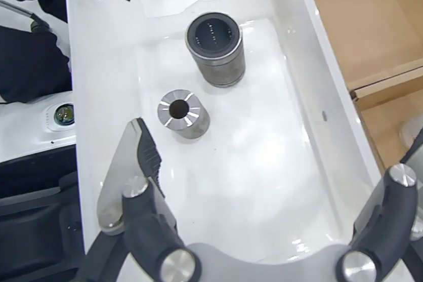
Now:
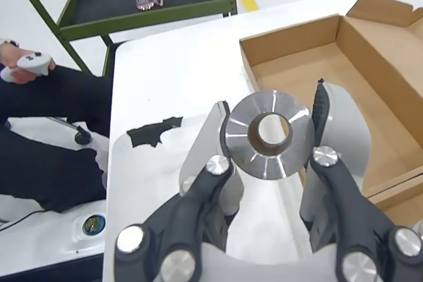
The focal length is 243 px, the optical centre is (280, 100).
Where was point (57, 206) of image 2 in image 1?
[20, 96]
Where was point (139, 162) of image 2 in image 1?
[110, 24]
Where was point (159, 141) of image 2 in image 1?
out of view
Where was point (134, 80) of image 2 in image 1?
out of view
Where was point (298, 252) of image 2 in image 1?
[309, 133]
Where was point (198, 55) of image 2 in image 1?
out of view
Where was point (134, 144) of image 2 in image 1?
out of view
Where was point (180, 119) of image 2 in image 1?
out of view
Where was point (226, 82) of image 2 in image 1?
out of view
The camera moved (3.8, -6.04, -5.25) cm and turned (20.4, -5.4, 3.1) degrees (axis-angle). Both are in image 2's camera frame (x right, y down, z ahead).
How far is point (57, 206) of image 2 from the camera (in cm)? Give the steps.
Same point in image 1: (20, 96)
Lens distortion: too large to triangulate
Estimated depth: about 53.6 cm
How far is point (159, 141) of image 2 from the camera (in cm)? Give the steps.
Same point in image 1: out of view, so can't triangulate
Estimated depth: about 30.0 cm
